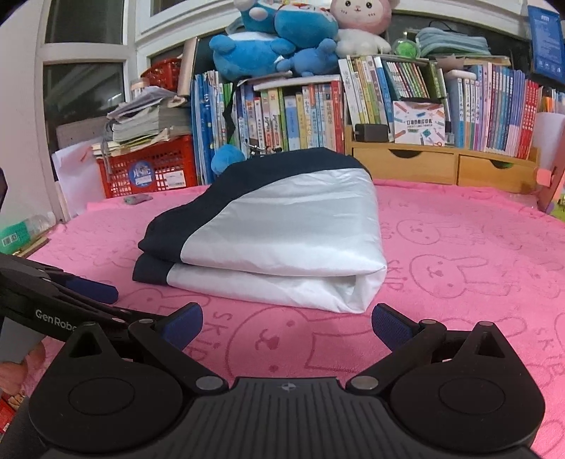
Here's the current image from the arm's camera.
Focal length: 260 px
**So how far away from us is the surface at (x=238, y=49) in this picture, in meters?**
Approx. 0.479 m.

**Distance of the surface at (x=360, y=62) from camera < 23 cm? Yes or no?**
No.

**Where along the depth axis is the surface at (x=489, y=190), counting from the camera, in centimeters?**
Approx. 44.6 cm.

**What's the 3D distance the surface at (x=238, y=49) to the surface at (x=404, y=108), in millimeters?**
Approx. 393 mm.

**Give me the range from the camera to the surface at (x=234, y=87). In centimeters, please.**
Approx. 52.6 cm.

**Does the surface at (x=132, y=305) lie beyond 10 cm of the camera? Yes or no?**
Yes.

